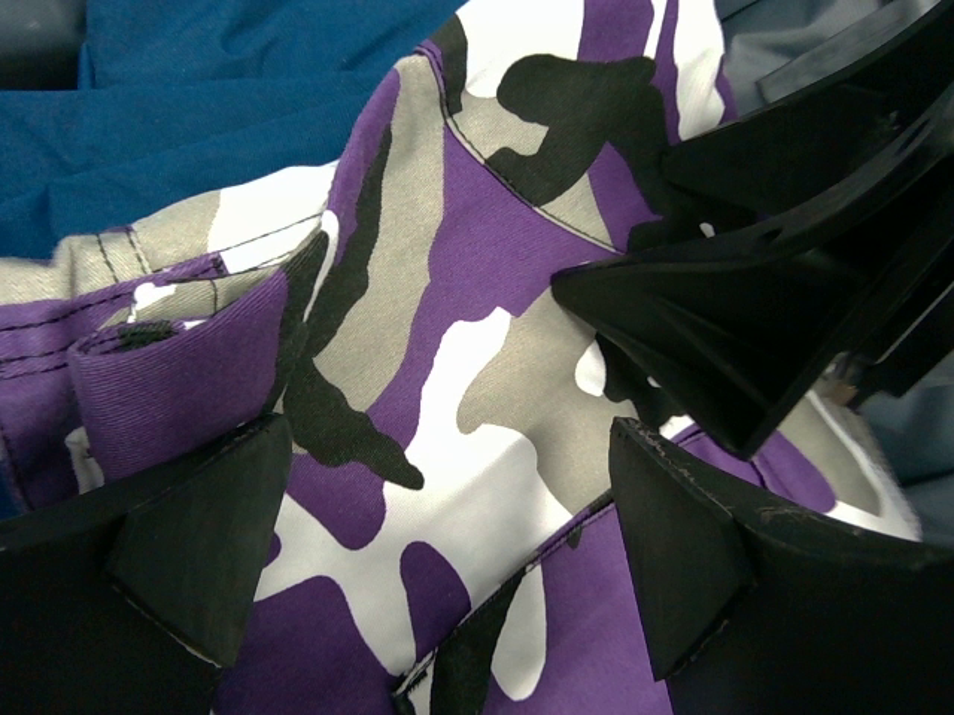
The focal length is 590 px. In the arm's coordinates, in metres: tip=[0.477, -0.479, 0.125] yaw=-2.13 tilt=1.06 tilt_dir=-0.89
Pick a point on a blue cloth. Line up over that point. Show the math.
Blue cloth: pixel (203, 96)
Where the gripper would land: (416, 427)
Error right in the picture ≈ -0.058 m
Error up in the picture ≈ 0.082 m
Picture right, in the arm's axes = (cos(yaw), sin(yaw)) = (cos(-2.13), sin(-2.13)) = (-0.531, -0.848)
Picture up, in the arm's axes = (-sin(yaw), cos(yaw)) = (0.848, -0.531)
Move = error right × picture right + error up × picture up = -0.058 × (-0.531, -0.848) + 0.082 × (0.848, -0.531) = (0.100, 0.006) m
New position = tip + move = (0.477, -0.479) + (0.100, 0.006) = (0.577, -0.473) m
Distance to move = √(0.100² + 0.006²) = 0.100 m
Lined up before moving (within 0.02 m)? 0.100 ≥ 0.02, so no
